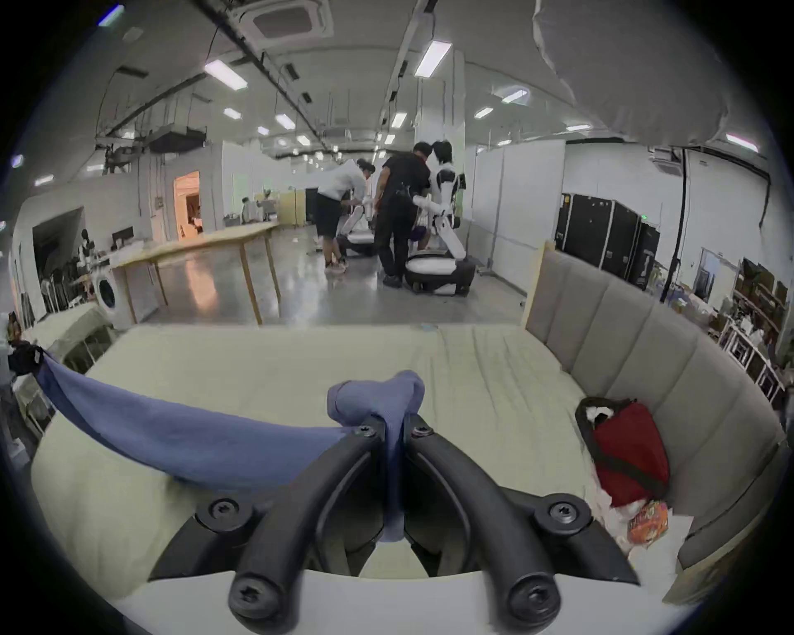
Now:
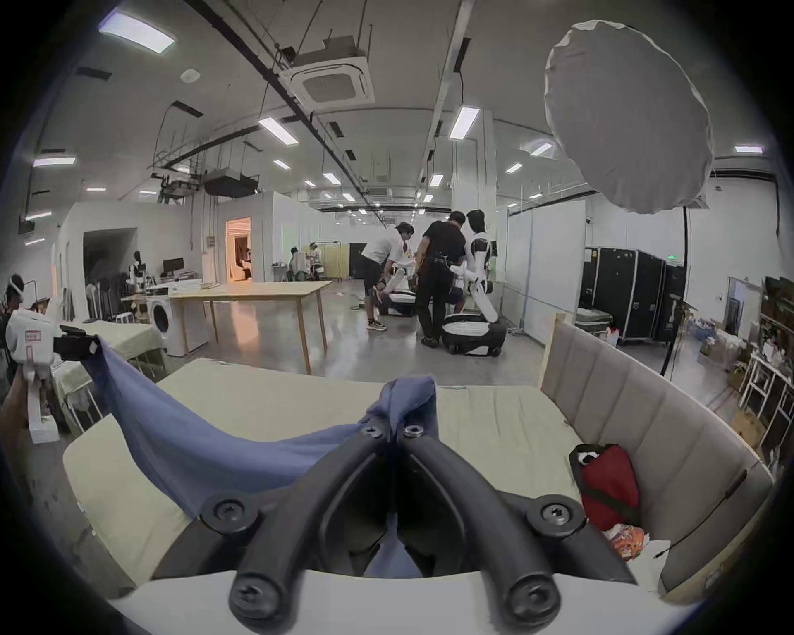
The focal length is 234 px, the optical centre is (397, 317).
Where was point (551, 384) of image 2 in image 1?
[540, 322]
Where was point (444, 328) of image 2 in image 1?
[407, 266]
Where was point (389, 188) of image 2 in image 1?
[348, 130]
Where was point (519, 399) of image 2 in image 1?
[503, 341]
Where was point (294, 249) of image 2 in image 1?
[246, 199]
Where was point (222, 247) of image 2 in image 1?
[171, 206]
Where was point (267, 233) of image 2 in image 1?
[217, 185]
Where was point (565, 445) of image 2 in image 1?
[566, 398]
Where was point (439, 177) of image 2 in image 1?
[402, 118]
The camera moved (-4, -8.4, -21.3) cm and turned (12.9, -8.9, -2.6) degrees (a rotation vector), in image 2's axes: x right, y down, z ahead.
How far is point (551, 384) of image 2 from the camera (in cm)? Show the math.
In image 1: (540, 322)
Lens distortion: too large to triangulate
Depth by eye: about 88.6 cm
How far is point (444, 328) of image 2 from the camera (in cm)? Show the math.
In image 1: (407, 266)
Lens distortion: small
Corrected for the turn = (407, 266) rotated by (-12.9, 8.9, 2.6) degrees = (445, 320)
Parallax in y = 320 - 328 = -8 px, too small to triangulate
Depth by eye: about 251.1 cm
